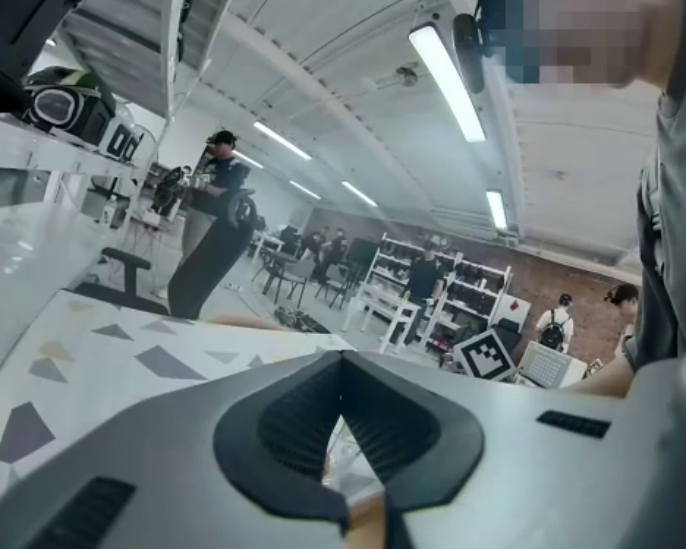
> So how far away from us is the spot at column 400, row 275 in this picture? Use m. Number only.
4.08
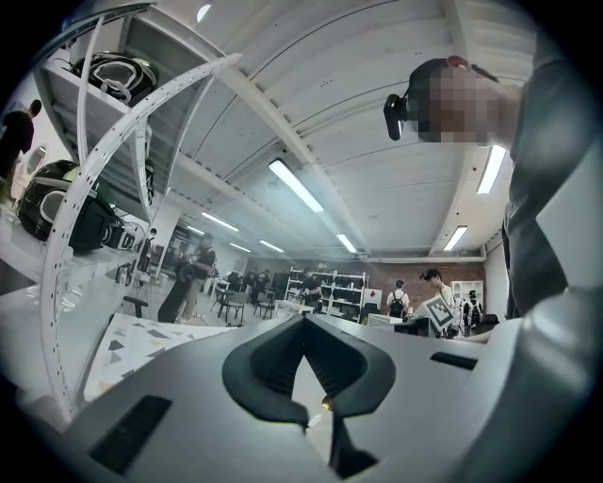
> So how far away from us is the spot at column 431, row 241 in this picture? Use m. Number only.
3.17
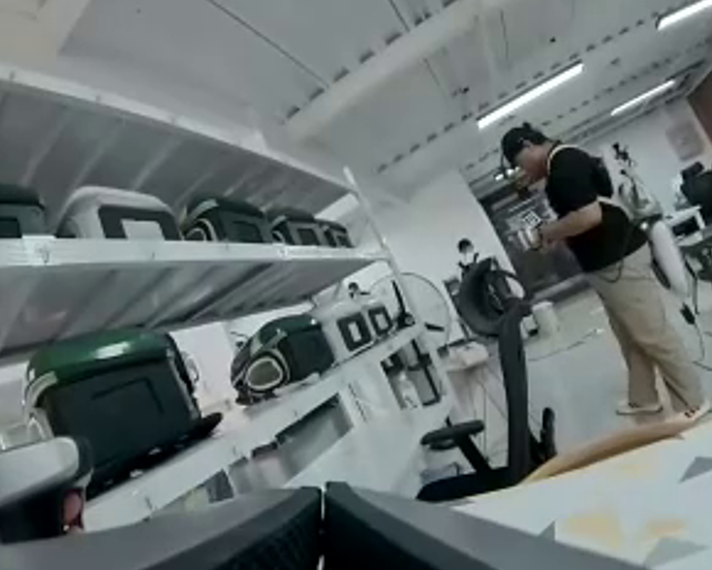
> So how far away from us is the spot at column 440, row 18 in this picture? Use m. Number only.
2.31
